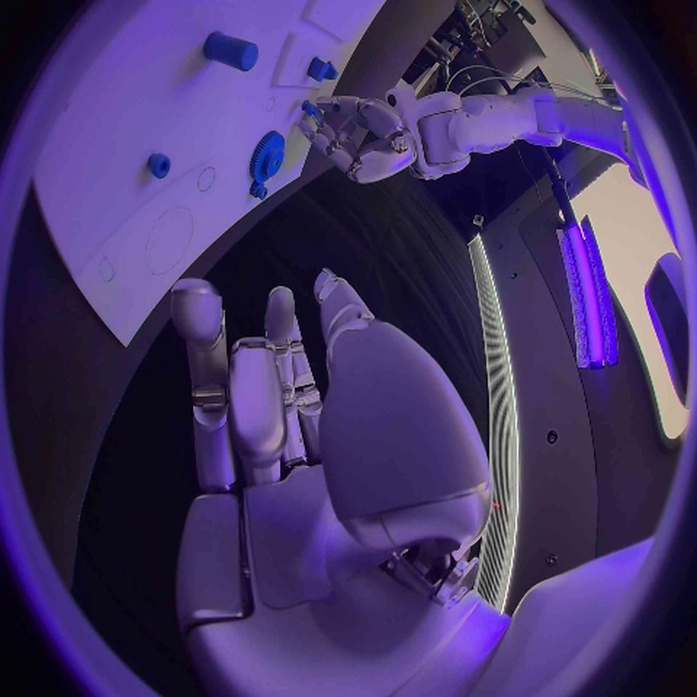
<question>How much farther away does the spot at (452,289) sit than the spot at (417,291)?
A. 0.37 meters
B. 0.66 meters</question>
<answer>A</answer>
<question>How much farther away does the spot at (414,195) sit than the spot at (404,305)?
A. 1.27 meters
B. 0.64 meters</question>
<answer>B</answer>
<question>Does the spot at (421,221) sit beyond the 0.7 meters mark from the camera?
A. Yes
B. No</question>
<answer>A</answer>
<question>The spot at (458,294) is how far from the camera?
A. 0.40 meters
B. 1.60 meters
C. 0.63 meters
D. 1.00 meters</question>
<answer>B</answer>
